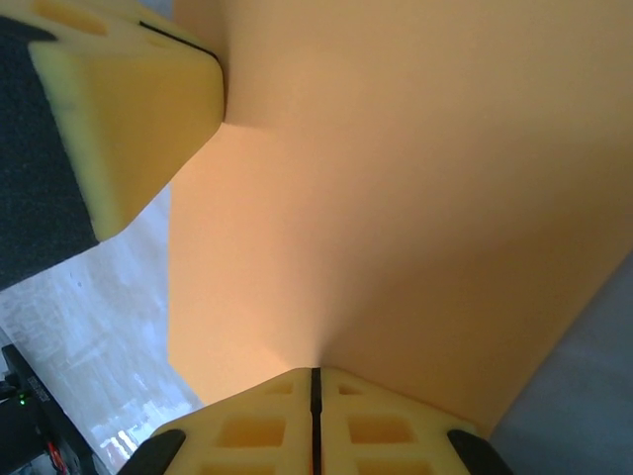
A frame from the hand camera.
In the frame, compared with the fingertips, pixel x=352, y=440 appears lower.
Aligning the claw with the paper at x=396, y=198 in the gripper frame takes 13 millimetres to the right and 50 millimetres up.
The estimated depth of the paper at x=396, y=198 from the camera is 67 millimetres.
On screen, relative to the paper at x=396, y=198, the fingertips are lower.
